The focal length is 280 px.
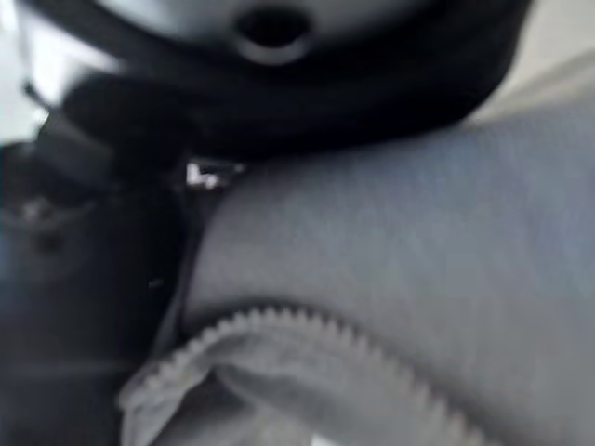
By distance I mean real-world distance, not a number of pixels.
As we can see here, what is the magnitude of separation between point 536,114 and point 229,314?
8.0cm

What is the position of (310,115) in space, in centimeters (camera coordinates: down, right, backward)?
(-2.7, 0.3, -6.6)

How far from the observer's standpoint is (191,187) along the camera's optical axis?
6.8cm

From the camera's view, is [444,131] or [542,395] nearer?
[542,395]

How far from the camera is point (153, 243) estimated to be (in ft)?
0.201

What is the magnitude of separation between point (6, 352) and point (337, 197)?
0.070 metres

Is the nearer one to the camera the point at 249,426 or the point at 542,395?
the point at 542,395

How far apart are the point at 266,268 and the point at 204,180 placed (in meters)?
0.035

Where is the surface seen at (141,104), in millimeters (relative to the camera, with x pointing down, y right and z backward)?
(-26, -31, -57)

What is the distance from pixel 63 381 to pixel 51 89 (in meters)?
0.070

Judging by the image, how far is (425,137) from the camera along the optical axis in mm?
75

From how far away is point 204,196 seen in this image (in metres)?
0.070

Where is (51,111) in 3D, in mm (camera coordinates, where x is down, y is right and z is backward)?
(-32, -64, -73)

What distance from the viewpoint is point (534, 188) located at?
60 millimetres

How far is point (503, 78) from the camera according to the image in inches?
2.73

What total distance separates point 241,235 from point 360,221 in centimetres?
2.7

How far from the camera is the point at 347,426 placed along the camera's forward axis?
0.248ft

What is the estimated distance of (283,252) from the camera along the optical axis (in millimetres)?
61

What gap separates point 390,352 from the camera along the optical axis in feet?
0.181
